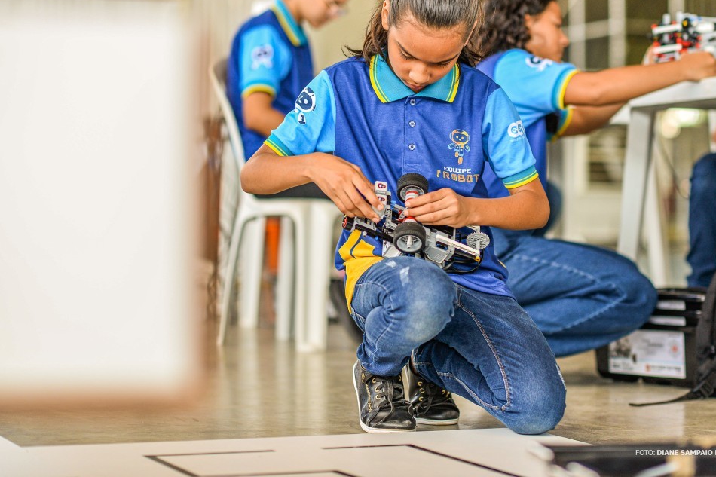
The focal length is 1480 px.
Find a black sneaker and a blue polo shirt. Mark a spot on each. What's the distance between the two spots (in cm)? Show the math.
Black sneaker: at (381, 402), depth ≈ 257.9 cm
Blue polo shirt: at (411, 143), depth ≈ 260.6 cm
Offset across the image ≈ 45.5 cm
Depth offset = 260.6 − 257.9 = 2.7 cm
Distance = √(offset across the image² + depth offset²) = √(45.5² + 2.7²) = 45.6 cm
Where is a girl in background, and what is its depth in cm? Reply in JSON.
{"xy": [546, 115], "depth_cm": 327.0}
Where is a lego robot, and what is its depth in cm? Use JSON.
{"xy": [418, 233], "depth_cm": 246.4}
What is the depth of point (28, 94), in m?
1.517
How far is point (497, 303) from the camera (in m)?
2.620
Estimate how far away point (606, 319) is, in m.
3.147
